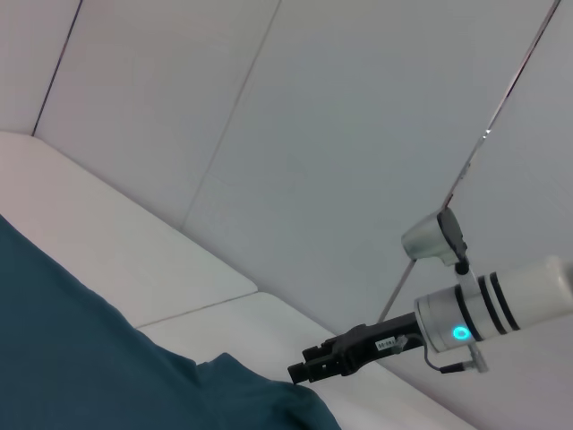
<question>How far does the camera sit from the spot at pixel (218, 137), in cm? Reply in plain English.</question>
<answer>From the viewpoint of this photo, the spot at pixel (218, 137) is 95.0 cm away.</answer>
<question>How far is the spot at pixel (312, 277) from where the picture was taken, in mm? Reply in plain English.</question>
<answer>The z-distance from the camera to the spot at pixel (312, 277) is 882 mm.</answer>
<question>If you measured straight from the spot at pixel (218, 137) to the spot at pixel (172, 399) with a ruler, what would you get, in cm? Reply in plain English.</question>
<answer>distance from the spot at pixel (218, 137) to the spot at pixel (172, 399) is roughly 53.8 cm</answer>
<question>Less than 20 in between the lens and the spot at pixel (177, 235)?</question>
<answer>no</answer>
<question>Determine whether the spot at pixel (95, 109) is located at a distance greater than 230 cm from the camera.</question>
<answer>no</answer>
